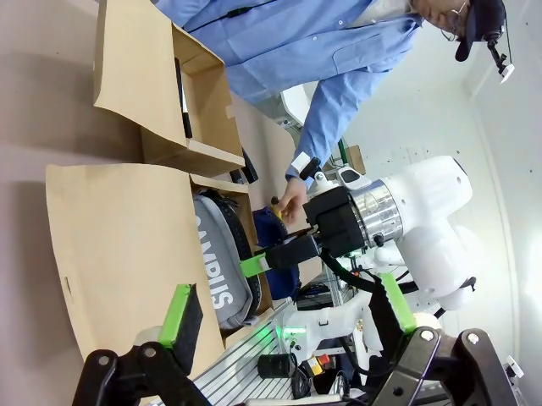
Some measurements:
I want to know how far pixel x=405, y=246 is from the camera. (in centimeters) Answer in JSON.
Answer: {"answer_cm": 41.1}
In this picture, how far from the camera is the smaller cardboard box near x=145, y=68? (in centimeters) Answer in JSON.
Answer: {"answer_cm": 31.7}
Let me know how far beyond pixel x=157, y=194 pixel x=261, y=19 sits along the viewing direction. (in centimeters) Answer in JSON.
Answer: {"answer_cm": 31.6}
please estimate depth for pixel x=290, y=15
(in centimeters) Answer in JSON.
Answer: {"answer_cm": 64.1}
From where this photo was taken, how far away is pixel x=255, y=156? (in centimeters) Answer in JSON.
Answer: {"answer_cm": 85.5}
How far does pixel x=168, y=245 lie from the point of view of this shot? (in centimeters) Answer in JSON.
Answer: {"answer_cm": 33.4}
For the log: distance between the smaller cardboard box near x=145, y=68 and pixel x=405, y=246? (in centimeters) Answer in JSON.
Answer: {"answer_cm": 41.7}
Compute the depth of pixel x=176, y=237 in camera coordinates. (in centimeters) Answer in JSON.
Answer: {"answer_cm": 34.9}
